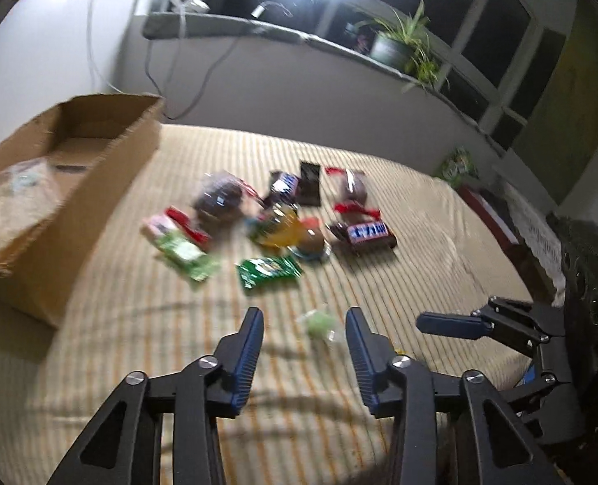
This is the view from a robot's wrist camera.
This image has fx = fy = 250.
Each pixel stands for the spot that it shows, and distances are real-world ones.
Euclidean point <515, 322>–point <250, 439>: 19.1 centimetres.
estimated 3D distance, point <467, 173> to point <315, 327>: 97.1 centimetres.
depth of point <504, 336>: 12.6 centimetres.
